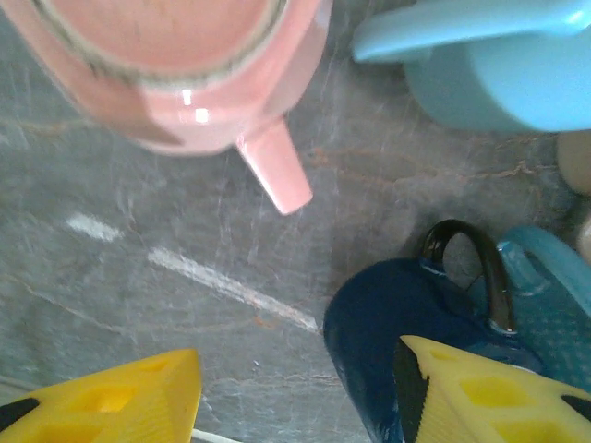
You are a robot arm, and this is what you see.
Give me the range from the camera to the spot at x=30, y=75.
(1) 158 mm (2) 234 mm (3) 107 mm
1
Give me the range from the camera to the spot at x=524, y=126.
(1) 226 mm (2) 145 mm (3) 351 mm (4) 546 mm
2
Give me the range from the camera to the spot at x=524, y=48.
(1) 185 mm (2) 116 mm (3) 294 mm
2
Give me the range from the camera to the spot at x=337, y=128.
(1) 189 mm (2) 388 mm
1
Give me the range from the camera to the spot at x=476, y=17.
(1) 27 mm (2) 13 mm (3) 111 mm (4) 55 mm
3
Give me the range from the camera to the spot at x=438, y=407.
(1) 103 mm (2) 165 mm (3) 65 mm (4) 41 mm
3
